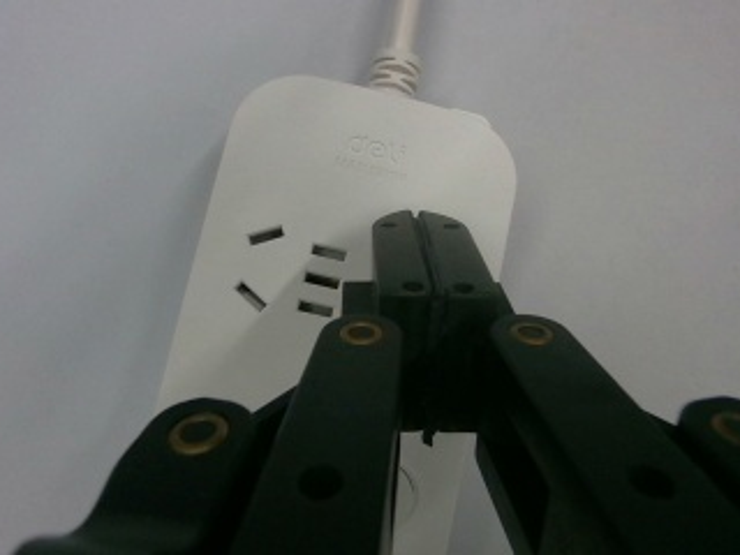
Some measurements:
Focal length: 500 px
- distance camera to the surface at [563, 220] (centimeters): 14.9
- white power strip (x, y): [352, 197]
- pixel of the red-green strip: Not in this picture.
